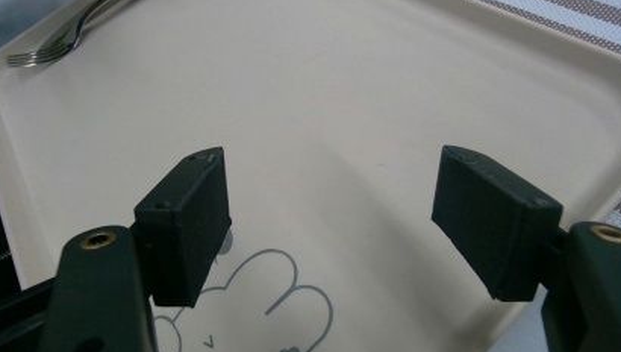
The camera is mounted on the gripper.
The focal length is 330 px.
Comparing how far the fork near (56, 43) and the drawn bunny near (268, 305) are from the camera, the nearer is the drawn bunny.
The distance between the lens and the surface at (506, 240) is 2.9 inches.
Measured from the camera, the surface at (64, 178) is 7.9 inches away.
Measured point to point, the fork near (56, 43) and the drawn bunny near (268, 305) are 11.3 inches apart.
